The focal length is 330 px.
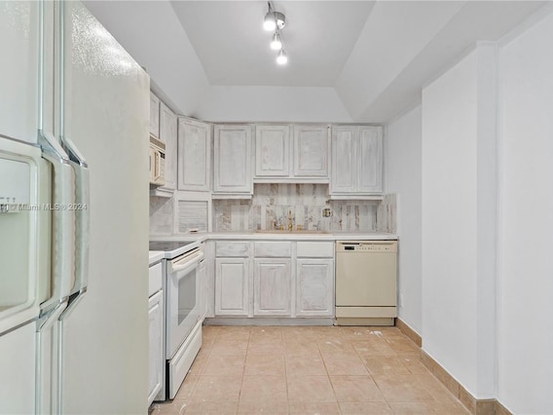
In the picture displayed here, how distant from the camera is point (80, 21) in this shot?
80 cm

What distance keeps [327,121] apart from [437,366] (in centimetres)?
254

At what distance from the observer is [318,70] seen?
321 centimetres

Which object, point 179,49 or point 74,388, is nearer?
point 74,388

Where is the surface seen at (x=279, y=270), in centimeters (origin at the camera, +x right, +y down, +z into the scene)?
(4, 65, 344)

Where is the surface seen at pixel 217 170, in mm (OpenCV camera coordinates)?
(-664, -412, 3736)

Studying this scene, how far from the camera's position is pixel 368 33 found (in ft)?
7.99

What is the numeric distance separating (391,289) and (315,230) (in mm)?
1097

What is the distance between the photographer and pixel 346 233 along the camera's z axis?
3.78 metres

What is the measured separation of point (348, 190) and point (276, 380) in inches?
86.1

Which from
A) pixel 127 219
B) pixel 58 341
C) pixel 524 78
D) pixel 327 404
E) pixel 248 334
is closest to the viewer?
pixel 58 341

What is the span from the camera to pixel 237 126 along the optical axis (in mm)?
3740

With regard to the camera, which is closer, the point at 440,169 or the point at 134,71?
the point at 134,71

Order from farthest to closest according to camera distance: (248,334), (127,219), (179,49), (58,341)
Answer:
(248,334), (179,49), (127,219), (58,341)

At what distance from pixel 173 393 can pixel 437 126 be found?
249 centimetres

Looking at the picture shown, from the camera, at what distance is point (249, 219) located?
404 cm

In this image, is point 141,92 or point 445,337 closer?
point 141,92

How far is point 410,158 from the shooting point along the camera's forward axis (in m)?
3.18

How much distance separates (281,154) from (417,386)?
99.1 inches

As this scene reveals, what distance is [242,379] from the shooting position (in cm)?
232

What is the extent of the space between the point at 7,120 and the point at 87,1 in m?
1.56

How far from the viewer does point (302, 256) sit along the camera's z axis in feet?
11.3

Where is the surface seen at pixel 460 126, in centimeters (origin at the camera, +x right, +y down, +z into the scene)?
(114, -50, 206)
